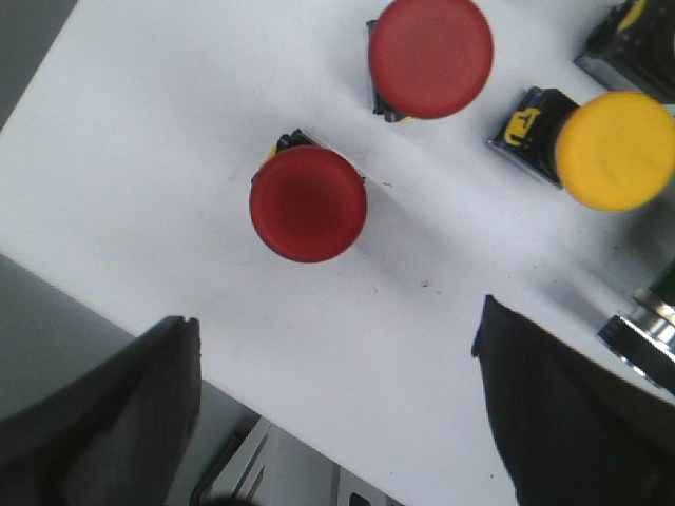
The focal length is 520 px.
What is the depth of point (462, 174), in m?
0.240
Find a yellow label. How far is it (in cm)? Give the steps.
Position in the image: (521, 121)
Edge pixels: (508, 143), (530, 107)
Apparent size = sqrt((530 - 508)^2 + (143 - 107)^2) = 42 px
Actual size: about 1.6 cm
Depth = focal length * actual size / apparent size = 520 * 1.6 / 42 = 19.8 cm
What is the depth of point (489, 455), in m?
0.274
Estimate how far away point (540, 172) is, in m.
0.207
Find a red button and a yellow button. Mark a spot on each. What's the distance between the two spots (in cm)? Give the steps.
Red button: pixel (432, 50), depth: about 15.5 cm
Yellow button: pixel (615, 148), depth: about 16.5 cm
Difference across the image: about 6.5 cm
Depth difference = 16.5 - 15.5 = 1.0 cm
Total distance = sqrt(difference across the image^2 + depth difference^2) = sqrt(6.5^2 + 1.0^2) = 6.6 cm
